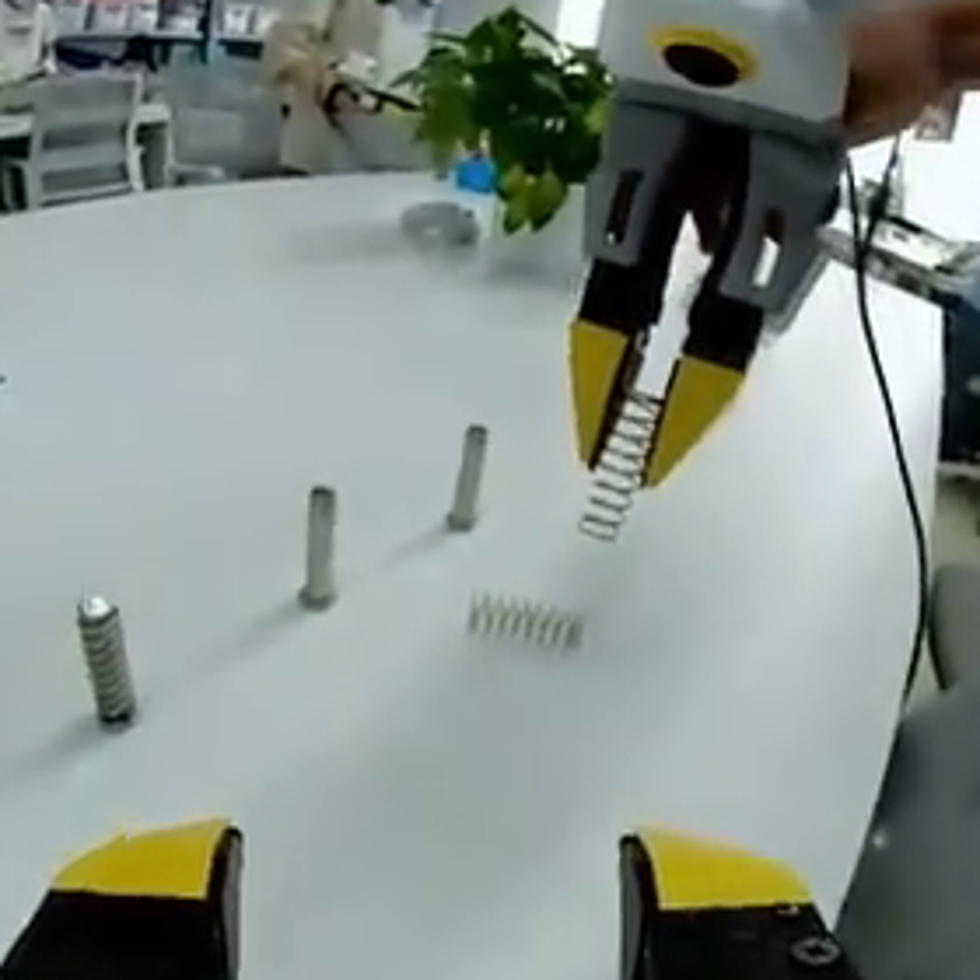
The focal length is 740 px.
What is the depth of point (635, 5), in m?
0.160
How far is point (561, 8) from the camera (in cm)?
513.7
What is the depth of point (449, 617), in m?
0.337
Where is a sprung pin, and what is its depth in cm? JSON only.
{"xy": [103, 656], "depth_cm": 23.0}
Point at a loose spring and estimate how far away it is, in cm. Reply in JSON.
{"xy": [523, 624], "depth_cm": 33.8}
